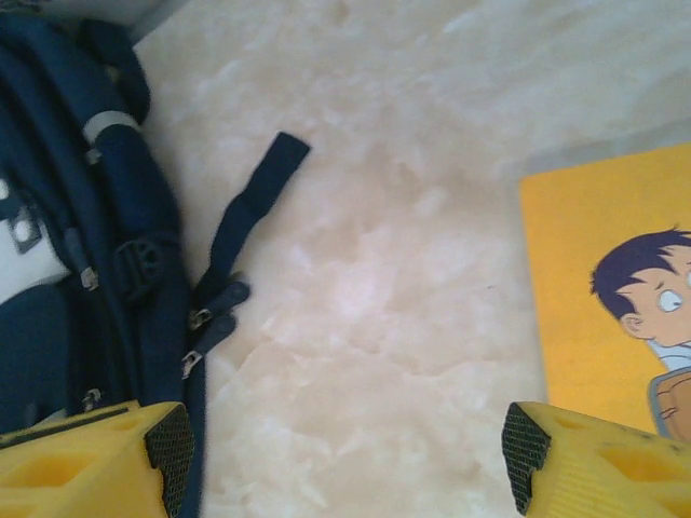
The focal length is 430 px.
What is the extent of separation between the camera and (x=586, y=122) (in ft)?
0.614

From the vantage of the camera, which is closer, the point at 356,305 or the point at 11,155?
the point at 356,305

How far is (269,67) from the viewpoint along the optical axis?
0.269 meters

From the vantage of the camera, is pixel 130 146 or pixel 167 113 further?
pixel 167 113

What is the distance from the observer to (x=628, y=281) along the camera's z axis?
0.528 feet

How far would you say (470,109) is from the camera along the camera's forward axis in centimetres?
21.0

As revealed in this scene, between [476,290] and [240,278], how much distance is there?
141 millimetres

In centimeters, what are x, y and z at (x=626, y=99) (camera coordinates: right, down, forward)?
(12.1, -7.1, 18.1)

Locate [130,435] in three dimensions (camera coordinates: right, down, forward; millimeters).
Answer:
(-38, 30, 74)

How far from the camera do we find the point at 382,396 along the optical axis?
0.216 meters

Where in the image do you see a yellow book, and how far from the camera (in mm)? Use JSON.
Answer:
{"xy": [605, 291], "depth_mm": 164}

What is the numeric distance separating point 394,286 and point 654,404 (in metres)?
0.116

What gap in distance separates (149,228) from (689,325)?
0.261m

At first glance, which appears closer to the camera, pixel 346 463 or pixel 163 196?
pixel 346 463

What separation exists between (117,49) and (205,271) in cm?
19.8

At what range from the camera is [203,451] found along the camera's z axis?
261 mm

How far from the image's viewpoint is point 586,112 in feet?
0.615

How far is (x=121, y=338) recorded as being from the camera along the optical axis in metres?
0.247
